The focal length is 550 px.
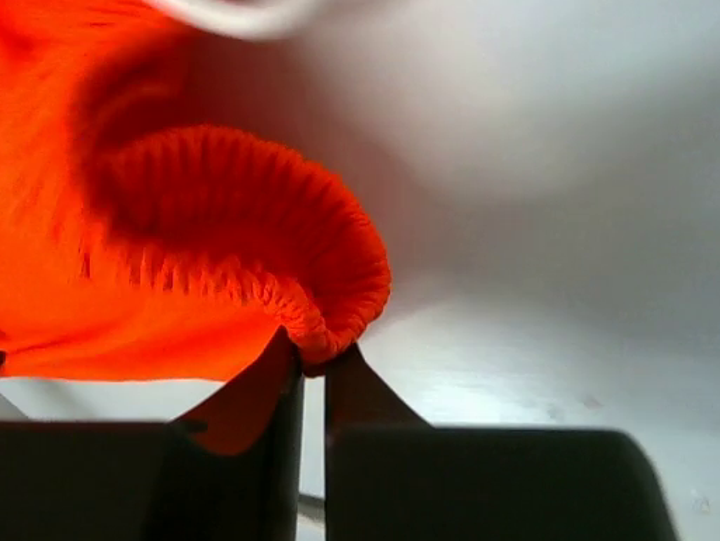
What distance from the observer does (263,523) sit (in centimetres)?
5.5

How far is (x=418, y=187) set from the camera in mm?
155

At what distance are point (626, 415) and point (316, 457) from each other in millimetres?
165

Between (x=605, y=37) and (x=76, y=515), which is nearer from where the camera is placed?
(x=76, y=515)

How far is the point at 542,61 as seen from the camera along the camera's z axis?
0.12 meters

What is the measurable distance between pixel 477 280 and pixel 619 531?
0.14 m

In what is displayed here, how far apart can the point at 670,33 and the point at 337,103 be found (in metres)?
0.08

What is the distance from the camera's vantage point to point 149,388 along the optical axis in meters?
0.38

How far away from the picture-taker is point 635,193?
0.416 ft

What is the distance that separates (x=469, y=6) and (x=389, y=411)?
0.09 metres

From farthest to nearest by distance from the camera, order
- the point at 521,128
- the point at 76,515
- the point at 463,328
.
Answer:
the point at 463,328 → the point at 521,128 → the point at 76,515

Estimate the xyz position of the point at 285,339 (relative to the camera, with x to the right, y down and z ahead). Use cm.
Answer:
(-1.7, 1.5, 12.3)

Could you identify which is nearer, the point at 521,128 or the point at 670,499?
the point at 521,128

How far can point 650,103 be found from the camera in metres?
0.11

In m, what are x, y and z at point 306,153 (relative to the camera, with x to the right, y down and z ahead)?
(-0.016, -0.035, 0.166)

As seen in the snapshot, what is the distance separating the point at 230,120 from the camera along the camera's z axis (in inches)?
6.73

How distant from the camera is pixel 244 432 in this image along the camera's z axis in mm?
72

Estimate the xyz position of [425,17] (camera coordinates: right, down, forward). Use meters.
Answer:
(0.015, -0.057, 0.122)

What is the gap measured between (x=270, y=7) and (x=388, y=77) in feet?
0.11

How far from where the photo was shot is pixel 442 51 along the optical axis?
0.413 ft

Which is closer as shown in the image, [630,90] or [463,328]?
[630,90]

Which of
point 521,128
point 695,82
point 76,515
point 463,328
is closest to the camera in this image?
point 76,515

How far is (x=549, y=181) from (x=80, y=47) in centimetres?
12.5
